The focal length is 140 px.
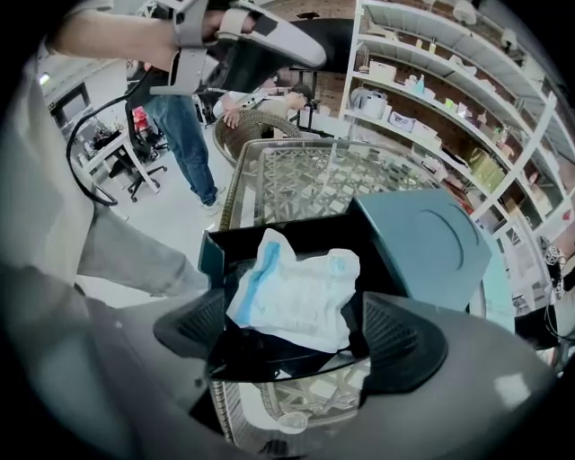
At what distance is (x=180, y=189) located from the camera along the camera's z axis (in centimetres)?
124.2

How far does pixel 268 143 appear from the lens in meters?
0.352

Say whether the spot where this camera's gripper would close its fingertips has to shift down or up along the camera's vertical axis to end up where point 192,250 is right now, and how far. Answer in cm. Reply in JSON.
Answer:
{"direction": "down", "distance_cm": 12.2}

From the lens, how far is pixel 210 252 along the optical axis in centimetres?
13.0

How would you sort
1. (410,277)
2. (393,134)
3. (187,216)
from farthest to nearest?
(393,134)
(187,216)
(410,277)

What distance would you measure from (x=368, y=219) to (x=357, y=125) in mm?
2243

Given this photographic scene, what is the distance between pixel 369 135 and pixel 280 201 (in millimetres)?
2131

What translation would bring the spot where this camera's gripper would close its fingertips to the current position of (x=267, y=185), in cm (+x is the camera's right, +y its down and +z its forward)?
(-4.1, -13.6, 15.5)

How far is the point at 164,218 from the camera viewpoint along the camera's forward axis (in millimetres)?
1031

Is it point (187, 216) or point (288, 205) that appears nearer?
point (288, 205)

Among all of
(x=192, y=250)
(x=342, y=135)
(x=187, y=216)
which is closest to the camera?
(x=192, y=250)

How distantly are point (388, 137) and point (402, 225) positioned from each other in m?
2.174

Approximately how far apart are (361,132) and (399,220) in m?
2.192

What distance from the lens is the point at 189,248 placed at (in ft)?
2.947

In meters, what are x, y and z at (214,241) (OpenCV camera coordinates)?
(-0.086, 0.016, 0.140)

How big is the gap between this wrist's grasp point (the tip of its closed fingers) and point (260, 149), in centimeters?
37.2

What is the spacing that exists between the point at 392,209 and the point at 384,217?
0.020m

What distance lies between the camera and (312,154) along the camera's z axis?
0.339 metres

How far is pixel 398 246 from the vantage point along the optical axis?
0.332 feet

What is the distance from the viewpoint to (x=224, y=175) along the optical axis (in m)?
1.338

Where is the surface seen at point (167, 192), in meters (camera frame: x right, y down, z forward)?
(-1.428, -0.400, 1.219)

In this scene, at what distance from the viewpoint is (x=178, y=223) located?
39.83 inches

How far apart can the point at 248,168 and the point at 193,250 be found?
0.931 m

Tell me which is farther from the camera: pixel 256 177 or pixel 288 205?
pixel 256 177

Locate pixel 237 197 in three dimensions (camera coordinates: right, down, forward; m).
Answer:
(-0.100, -0.056, 0.241)

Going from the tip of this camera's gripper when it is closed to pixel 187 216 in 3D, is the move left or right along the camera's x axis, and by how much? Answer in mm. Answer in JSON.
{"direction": "left", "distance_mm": 937}

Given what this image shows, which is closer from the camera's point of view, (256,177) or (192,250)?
(256,177)
